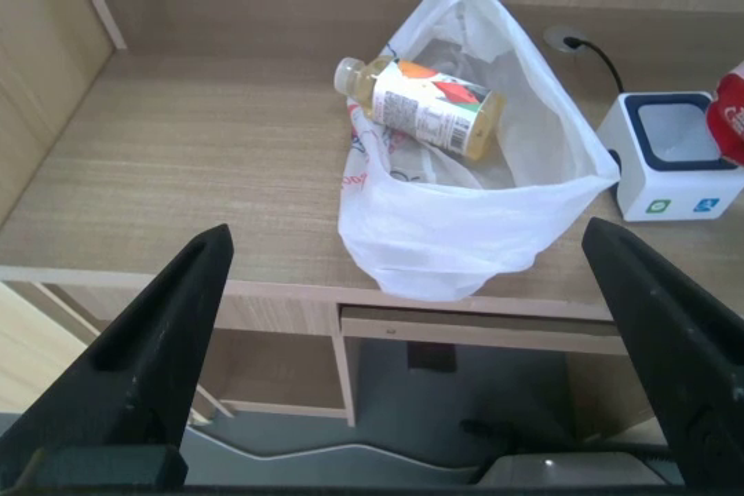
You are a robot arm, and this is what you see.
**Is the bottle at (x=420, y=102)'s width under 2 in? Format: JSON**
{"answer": false}

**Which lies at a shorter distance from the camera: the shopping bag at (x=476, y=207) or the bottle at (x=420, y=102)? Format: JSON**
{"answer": "shopping bag"}

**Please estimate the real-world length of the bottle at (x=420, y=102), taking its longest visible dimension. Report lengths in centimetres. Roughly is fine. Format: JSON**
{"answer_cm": 17}

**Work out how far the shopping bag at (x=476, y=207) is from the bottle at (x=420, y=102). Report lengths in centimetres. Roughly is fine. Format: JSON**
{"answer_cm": 18}

